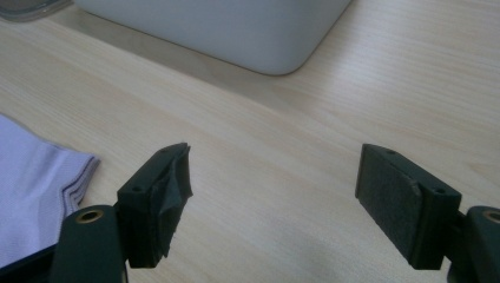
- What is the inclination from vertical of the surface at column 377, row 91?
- 90°
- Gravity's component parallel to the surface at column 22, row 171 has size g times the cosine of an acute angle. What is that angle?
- 88°
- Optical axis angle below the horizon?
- 56°
